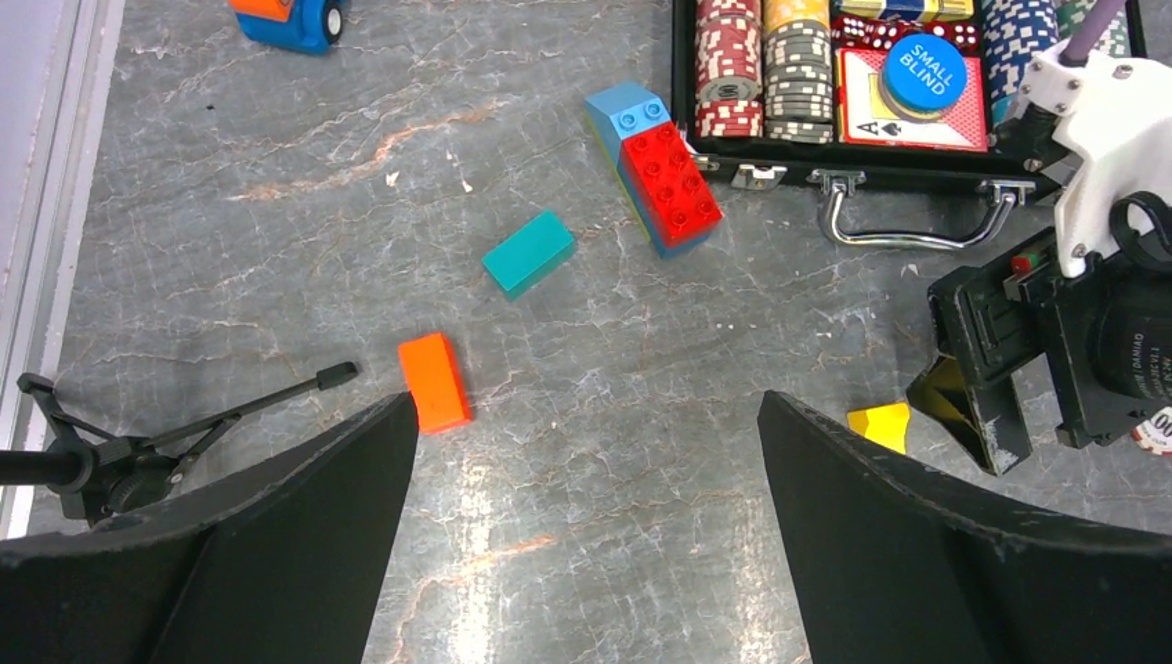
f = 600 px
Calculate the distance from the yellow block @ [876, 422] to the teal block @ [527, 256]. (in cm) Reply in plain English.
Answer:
The distance separating the yellow block @ [876, 422] and the teal block @ [527, 256] is roughly 22 cm.
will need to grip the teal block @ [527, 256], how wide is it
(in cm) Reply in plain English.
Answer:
The real-world width of the teal block @ [527, 256] is close to 3 cm.
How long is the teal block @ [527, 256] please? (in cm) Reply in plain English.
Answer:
The estimate for the length of the teal block @ [527, 256] is 5 cm.
